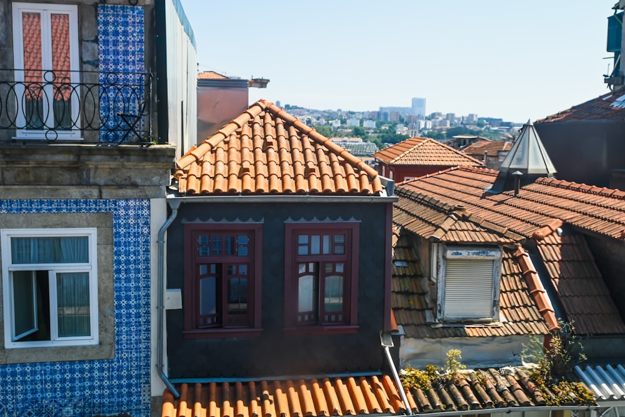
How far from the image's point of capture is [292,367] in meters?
8.39

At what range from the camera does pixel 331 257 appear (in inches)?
329

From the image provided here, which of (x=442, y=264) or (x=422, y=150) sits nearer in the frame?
(x=442, y=264)

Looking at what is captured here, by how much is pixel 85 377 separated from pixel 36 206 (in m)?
2.37

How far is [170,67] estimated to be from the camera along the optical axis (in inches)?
316

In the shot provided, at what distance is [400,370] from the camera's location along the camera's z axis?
8781mm

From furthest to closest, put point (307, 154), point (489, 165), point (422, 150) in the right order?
1. point (422, 150)
2. point (489, 165)
3. point (307, 154)

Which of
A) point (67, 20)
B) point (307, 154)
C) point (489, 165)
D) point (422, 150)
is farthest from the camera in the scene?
point (422, 150)

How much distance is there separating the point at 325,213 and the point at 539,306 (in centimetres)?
394

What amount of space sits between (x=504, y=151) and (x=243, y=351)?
89.2 feet

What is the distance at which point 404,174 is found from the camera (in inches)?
1219

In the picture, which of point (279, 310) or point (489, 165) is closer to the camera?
point (279, 310)

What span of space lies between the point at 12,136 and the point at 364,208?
15.8 feet

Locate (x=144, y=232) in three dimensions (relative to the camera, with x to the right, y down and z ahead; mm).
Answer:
(-2261, 319, 7781)

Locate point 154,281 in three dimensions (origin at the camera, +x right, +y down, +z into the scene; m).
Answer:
(-2.13, 0.98, 7.83)

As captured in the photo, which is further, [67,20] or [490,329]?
[490,329]

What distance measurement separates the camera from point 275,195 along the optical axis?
798cm

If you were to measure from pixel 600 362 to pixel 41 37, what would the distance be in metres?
9.45

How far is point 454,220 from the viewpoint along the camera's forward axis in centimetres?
957

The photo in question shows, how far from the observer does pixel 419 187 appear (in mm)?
15148

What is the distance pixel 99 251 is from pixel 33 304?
1.17m

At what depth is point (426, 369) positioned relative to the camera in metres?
8.84

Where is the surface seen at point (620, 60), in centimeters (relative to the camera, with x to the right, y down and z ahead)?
(977, -469, 1836)
